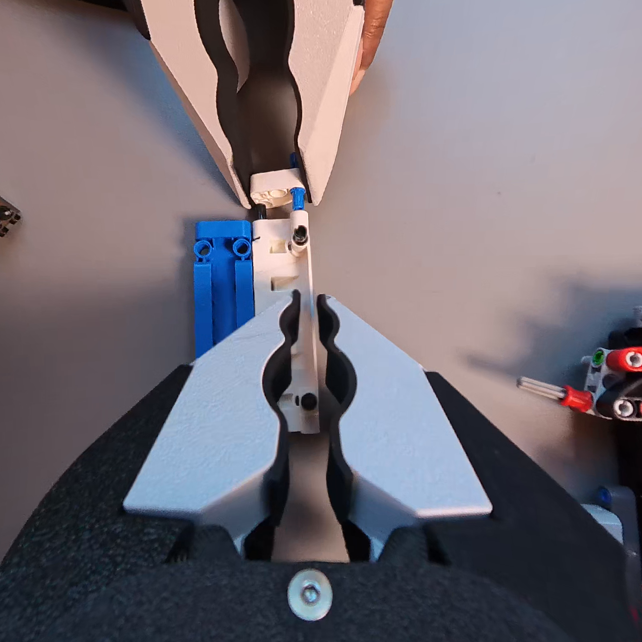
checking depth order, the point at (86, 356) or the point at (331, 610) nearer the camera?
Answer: the point at (331, 610)
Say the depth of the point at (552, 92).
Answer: approx. 16.6 cm
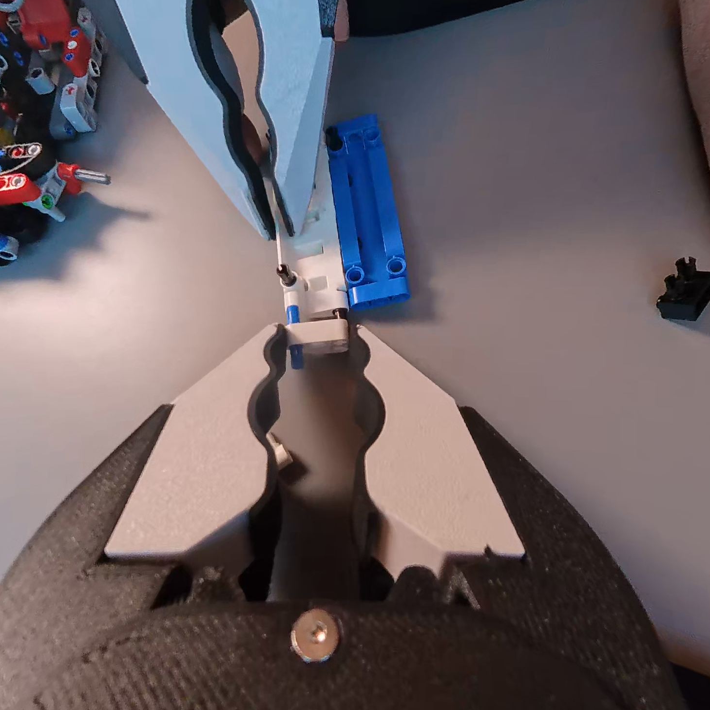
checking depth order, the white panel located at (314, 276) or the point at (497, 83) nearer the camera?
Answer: the white panel located at (314, 276)
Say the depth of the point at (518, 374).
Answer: approx. 15.2 cm
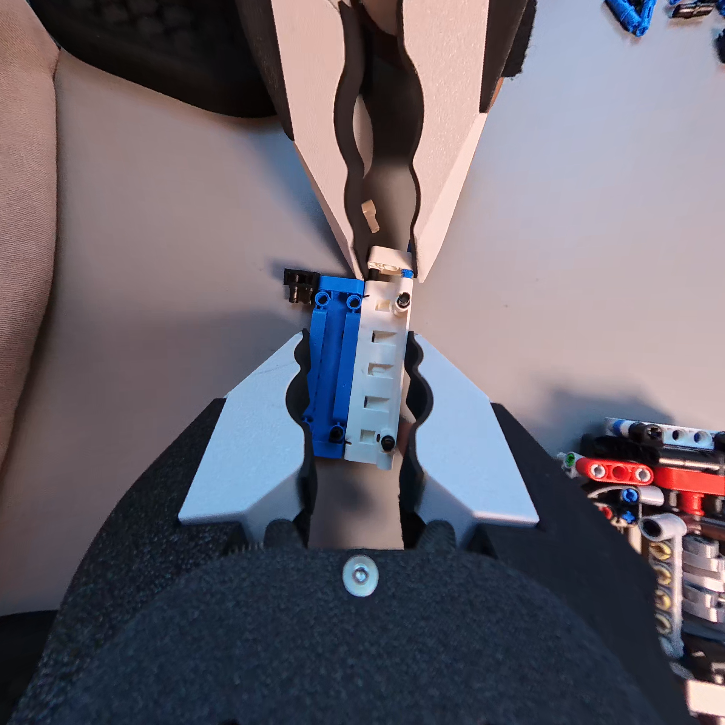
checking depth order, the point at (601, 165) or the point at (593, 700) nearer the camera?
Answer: the point at (593, 700)
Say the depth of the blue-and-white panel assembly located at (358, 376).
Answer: approx. 14.7 cm
